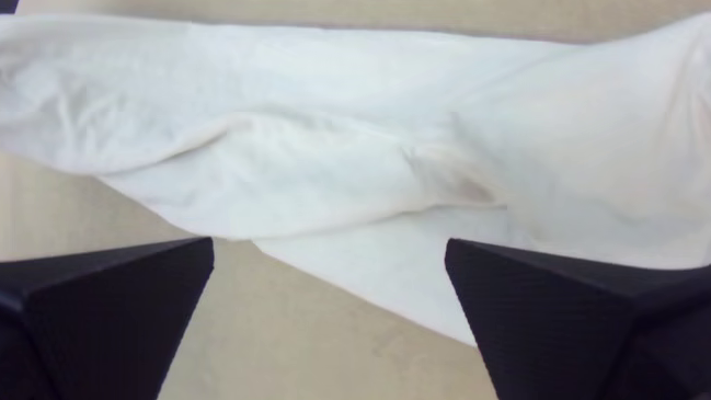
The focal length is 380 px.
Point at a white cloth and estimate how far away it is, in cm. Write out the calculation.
Position in the image: (344, 147)
Edges: (361, 31), (361, 298)
Span in the image = 298 - 31 = 267 px
Physical span ≈ 14.5 cm
Distance from the camera = focal length * physical span / span in the image = 380 * 14.5 / 267 = 20.6 cm
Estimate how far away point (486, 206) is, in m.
0.173
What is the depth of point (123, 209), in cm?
26.8
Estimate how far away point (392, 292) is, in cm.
18.5
